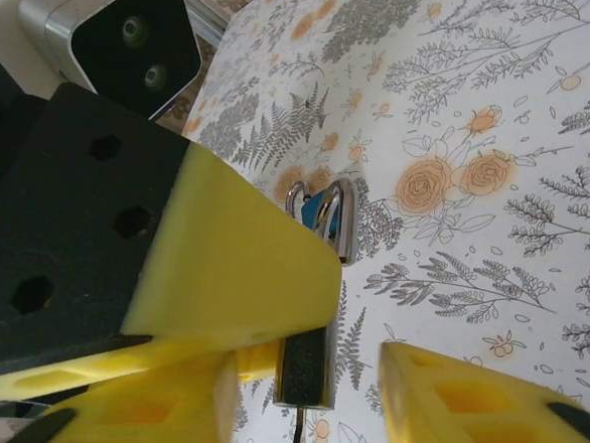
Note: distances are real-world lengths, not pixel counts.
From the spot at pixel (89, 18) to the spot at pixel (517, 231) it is 20.4cm.
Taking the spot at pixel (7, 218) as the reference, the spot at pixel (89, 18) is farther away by 3.8cm.
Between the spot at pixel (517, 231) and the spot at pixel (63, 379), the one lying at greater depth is the spot at pixel (517, 231).
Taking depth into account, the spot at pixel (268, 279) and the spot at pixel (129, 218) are 2.5cm apart.
